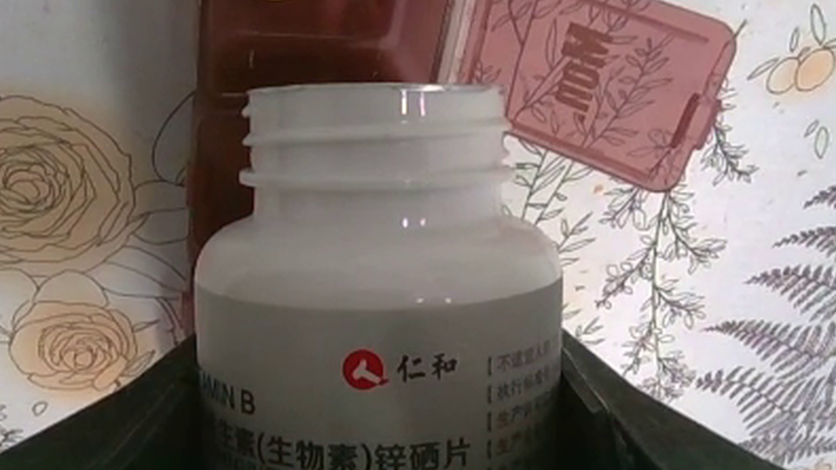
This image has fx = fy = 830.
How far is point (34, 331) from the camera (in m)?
0.17
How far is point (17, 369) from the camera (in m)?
0.18
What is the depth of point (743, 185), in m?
0.20
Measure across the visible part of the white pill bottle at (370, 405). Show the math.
Actual span ~ 4.5 cm
Endpoints: (204, 405), (555, 405)
Span in the image = 555 - 204 = 351 px
